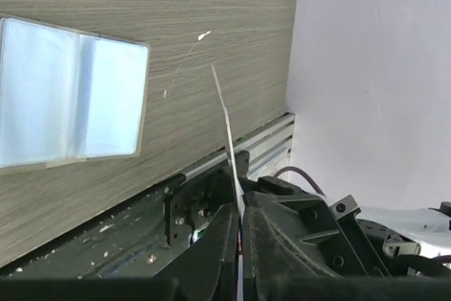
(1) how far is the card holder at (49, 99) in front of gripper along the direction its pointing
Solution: 138 millimeters
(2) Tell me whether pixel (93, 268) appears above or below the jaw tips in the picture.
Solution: below
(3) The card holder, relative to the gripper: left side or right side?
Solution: left
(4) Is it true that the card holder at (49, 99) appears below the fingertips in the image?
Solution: no
